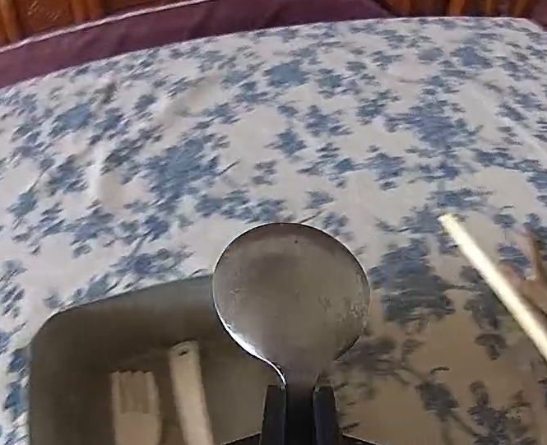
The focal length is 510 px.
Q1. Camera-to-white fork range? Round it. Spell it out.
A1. Nine inches

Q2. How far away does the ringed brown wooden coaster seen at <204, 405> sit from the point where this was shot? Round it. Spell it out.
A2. Can't see any ringed brown wooden coaster

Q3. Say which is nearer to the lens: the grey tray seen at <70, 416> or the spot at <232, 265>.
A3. The spot at <232, 265>

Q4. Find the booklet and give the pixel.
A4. Not found

